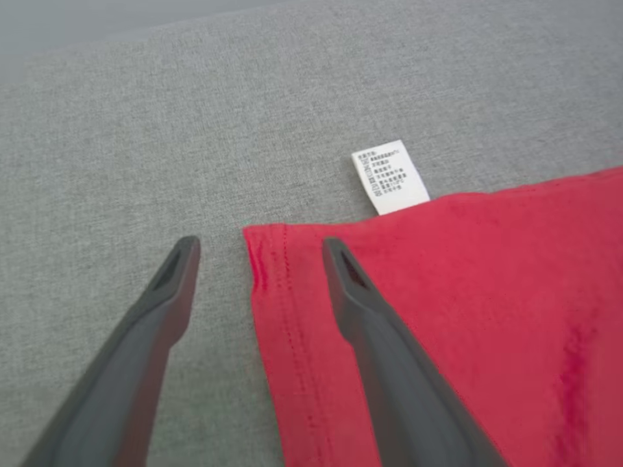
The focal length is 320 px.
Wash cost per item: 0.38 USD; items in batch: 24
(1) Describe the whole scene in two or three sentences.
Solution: A red cloth with a stitched edge lies on a grey, fabric-textured surface. A white label with dark printing sticks out from its upper edge. Two dark gripper fingers reach in from the bottom of the view.
(2) By what amount is the surface at <400, 106> deeper than the surface at <317, 343>? Reply in plain English.
Solution: About 4.2 centimeters further away.
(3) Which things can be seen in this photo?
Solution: Red cloth, white label, grey surface, two gripper fingers
(4) distance from camera to the garment at pixel <505, 312>? Reply in plain English.
Solution: Somewhere near 14.3 centimeters.
(5) Range to the surface at <395, 327>? Reply in plain English.
Solution: Somewhere near 7.4 centimeters.
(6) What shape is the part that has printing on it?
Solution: Roughly rectangular
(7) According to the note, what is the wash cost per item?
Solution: 0.38 USD
